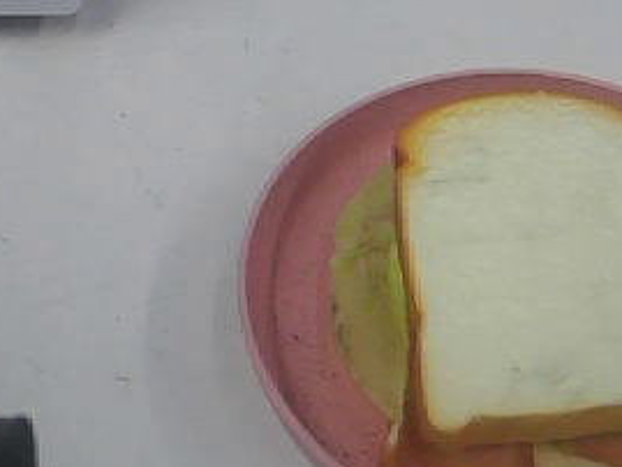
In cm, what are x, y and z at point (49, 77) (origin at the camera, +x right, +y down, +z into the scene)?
(-11.4, -6.9, 51.3)

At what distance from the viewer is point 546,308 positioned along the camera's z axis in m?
0.37

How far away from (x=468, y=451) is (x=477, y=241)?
0.07m

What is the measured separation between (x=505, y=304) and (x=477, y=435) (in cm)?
4.5

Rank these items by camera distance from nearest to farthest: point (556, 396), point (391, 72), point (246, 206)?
point (556, 396)
point (246, 206)
point (391, 72)

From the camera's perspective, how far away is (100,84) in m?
0.51

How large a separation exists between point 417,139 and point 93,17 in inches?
7.78

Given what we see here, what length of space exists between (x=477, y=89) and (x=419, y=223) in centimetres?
10.4

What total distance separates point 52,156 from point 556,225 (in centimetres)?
21.4

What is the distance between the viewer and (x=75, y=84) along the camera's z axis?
51.0 cm

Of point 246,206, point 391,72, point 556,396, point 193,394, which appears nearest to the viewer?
point 556,396

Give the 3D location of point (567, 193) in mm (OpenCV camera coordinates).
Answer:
(89, -14, 398)

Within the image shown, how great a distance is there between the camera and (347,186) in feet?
1.48

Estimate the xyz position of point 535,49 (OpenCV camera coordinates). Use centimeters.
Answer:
(10.2, -8.4, 51.9)

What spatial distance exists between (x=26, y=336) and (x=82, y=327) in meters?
0.02

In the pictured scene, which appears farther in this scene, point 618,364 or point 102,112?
point 102,112

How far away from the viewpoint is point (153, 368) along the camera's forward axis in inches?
16.43

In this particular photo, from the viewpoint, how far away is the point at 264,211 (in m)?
0.43

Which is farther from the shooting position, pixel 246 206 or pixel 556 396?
pixel 246 206

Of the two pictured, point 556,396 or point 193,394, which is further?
point 193,394

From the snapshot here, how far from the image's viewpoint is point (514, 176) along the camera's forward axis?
0.40m

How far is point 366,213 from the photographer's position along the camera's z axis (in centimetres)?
43.5

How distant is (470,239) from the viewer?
0.39 metres
